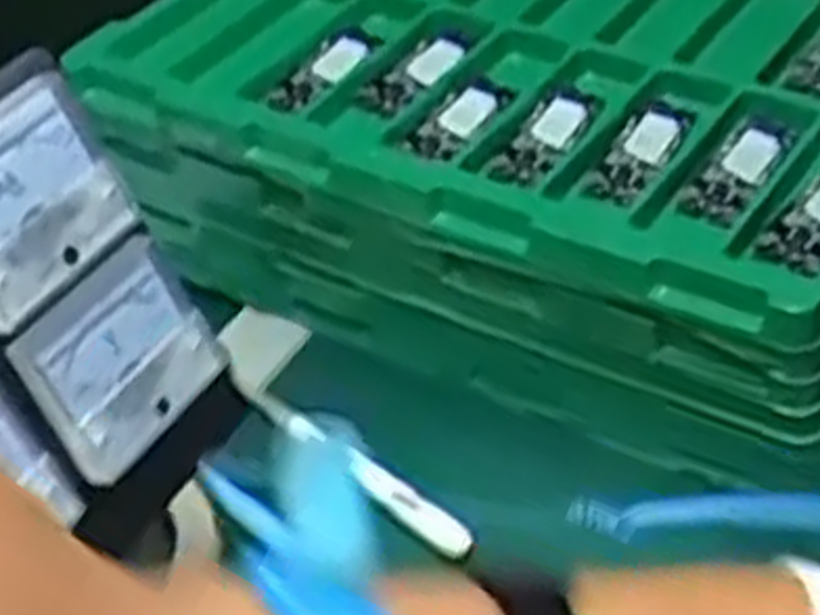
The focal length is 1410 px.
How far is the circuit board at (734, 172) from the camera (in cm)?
60.0
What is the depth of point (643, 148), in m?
0.61
